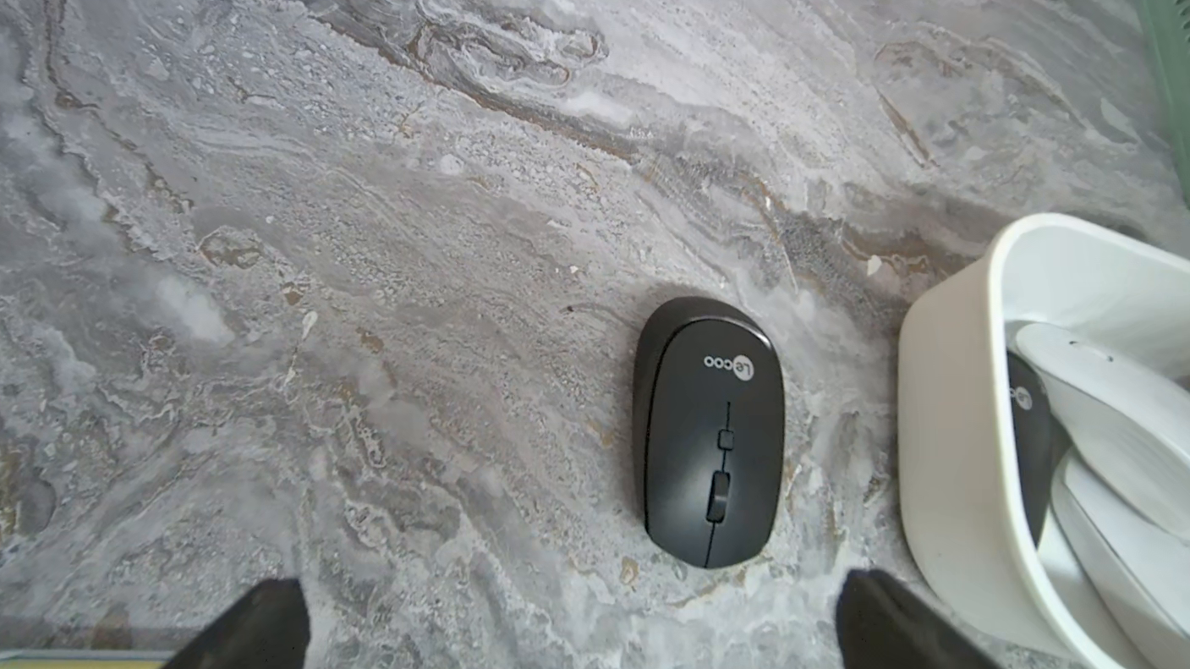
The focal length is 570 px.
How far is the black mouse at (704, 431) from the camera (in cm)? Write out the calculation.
True size ≈ 5.7 cm
Endpoints: (633, 431), (783, 433)
Size in pixels = sqrt((783 - 633)^2 + (433 - 431)^2) = 150 px
Depth = focal length * true size / size in pixels = 570 * 5.7 / 150 = 21.7 cm
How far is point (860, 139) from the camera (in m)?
0.32
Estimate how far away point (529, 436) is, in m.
0.22
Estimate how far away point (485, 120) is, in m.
0.27
